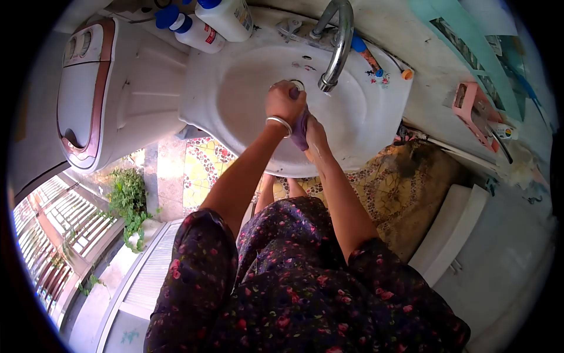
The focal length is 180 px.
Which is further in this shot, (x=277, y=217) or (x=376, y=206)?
(x=376, y=206)

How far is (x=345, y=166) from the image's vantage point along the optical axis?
1.615 feet

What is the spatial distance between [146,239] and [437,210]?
3093 mm

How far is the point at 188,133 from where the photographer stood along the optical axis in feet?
2.153

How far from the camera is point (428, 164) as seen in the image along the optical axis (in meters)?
1.408

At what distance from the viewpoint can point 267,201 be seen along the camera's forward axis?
1011 mm

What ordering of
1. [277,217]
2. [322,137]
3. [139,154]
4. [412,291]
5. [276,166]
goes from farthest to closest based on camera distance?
[139,154] → [277,217] → [276,166] → [322,137] → [412,291]

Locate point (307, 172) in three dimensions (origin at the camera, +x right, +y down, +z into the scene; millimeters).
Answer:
(51, -7, 491)

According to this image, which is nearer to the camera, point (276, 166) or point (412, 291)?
point (412, 291)

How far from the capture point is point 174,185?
1258 millimetres

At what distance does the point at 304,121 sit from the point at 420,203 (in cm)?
186.4

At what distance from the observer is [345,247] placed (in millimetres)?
361

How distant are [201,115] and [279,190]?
96.3 centimetres

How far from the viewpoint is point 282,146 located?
485 mm

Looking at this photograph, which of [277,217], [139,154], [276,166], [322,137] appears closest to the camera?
[322,137]

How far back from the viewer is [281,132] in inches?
14.86

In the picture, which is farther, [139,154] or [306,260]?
[139,154]

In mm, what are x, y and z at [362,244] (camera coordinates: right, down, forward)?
(147, 139, 322)

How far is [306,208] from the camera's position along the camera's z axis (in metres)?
0.765

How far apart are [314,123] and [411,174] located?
1516 millimetres

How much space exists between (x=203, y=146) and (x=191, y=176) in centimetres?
26.1

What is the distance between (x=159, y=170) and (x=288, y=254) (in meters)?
1.296

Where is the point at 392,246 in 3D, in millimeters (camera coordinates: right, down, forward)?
(1227, 848, 1771)
